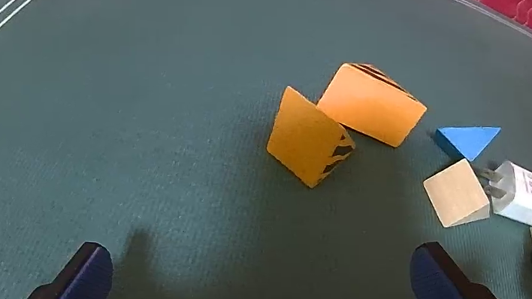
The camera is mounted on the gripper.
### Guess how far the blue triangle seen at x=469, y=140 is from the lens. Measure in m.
0.182 metres, roughly.

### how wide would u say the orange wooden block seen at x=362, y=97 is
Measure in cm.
It measures about 3.3 centimetres.

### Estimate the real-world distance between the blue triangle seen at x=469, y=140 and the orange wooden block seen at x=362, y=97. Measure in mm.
Roughly 67 millimetres.

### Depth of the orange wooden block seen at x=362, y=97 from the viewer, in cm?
It's roughly 18.3 centimetres from the lens.

